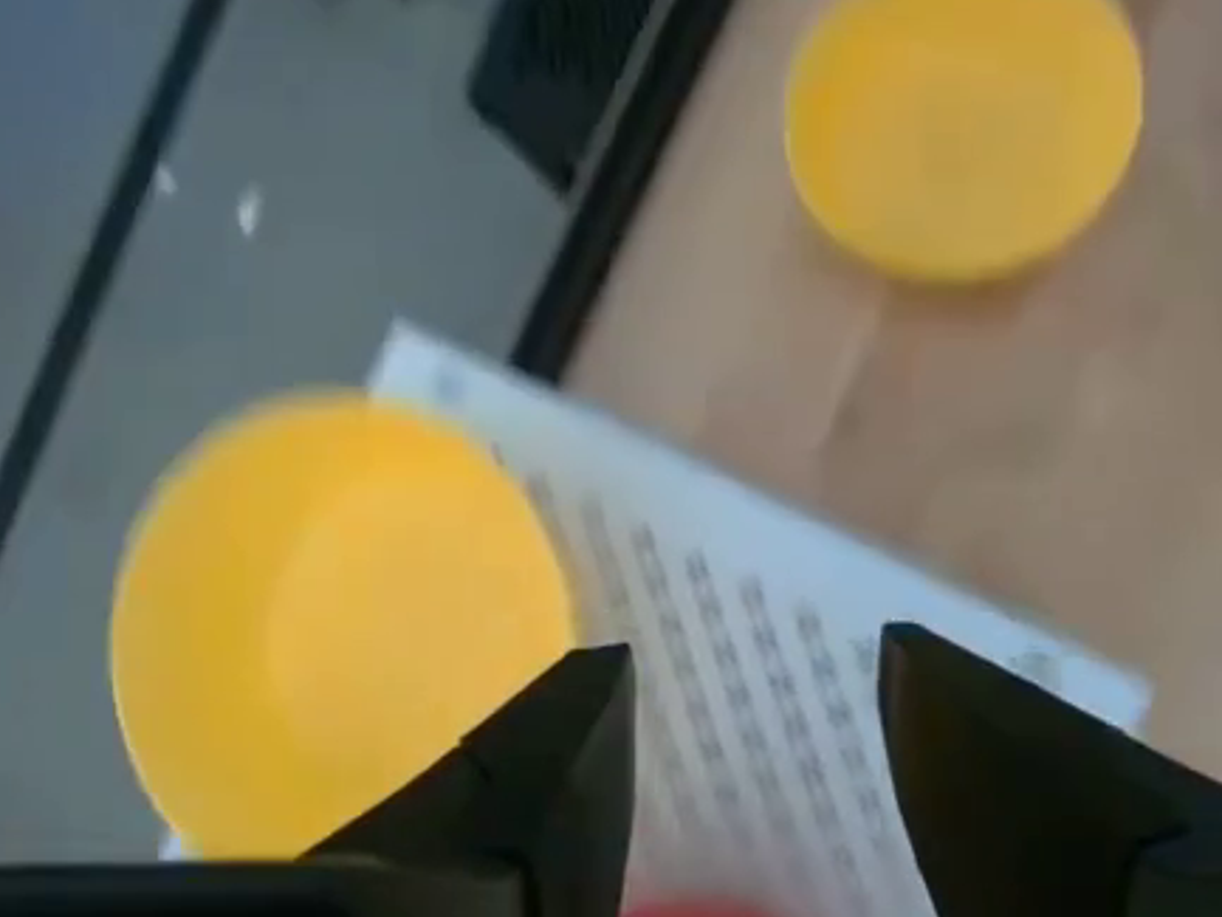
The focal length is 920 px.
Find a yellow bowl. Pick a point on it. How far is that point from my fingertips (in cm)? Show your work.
Where the fingertips would meet: pixel (747, 657), depth ≈ 11.0 cm
Yellow bowl: pixel (966, 91), depth ≈ 35.5 cm
Forward = object depth − fingertip depth = 35.5 − 11.0 = 24.5 cm
Right of the fingertips ≈ 10.9 cm
Down from the fingertips ≈ -17.8 cm
Distance = √(forward² + right² + down²) = √(24.5² + 10.9² + (-17.8)²) = 32.2 cm
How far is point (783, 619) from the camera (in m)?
0.230
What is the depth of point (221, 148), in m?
1.429
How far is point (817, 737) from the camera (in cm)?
22.7
